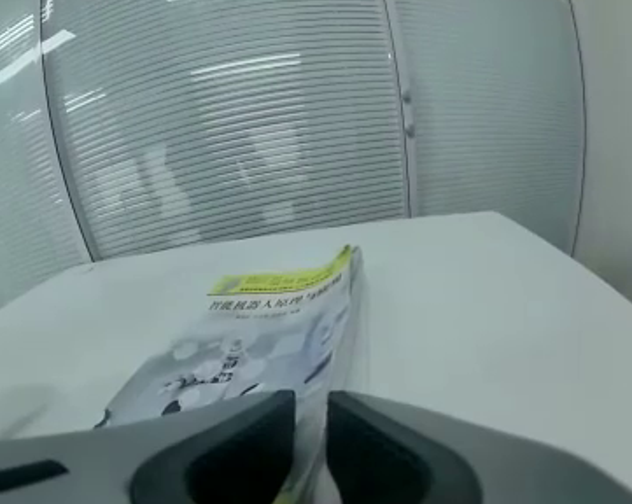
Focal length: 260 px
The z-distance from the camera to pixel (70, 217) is 0.663 meters.
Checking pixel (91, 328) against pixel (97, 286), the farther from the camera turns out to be pixel (97, 286).
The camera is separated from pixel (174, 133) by 0.672 meters.
